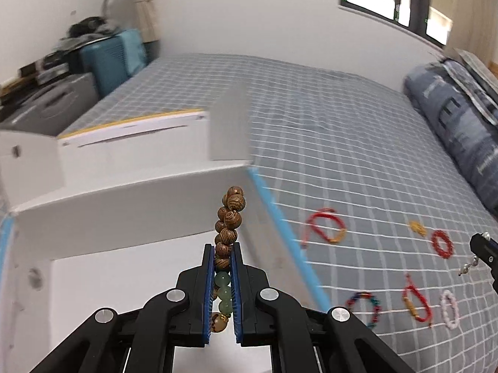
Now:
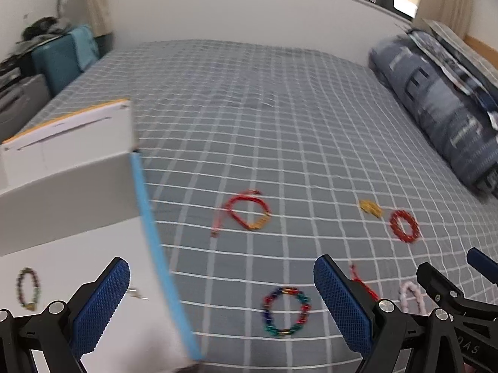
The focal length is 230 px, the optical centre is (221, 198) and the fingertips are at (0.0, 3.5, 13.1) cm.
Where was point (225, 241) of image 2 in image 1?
[313, 252]
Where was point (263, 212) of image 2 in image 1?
[339, 228]
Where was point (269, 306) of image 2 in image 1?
[351, 308]
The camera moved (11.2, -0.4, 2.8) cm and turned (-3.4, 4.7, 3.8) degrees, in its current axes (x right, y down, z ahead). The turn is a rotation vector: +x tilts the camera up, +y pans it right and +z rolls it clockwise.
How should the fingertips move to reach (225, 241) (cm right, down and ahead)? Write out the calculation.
Match in image 1: (313, 252)
Lens distortion: too large to triangulate
Depth by eye ~ 31.4 cm
Right of the camera = (x - centre x) * depth / focal length = (225 - 221) * 31.4 / 230 = 0.5 cm
Down from the camera = (y - centre y) * depth / focal length = (241 - 198) * 31.4 / 230 = 5.9 cm
Offset = (right, down, depth) - fingertips = (0.5, 5.9, 31.4) - (0.0, 3.5, 13.1) = (0.5, 2.4, 18.3) cm
Between the fingers? no
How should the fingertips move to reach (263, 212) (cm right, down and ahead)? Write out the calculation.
Match in image 1: (339, 228)
Lens distortion: too large to triangulate
Depth by eye ~ 34.8 cm
Right of the camera ~ 6.5 cm
Down from the camera ~ 2.3 cm
Offset = (right, down, depth) - fingertips = (6.5, 2.3, 34.8) - (0.0, 3.5, 13.1) = (6.5, -1.2, 21.7) cm
Between the fingers? no
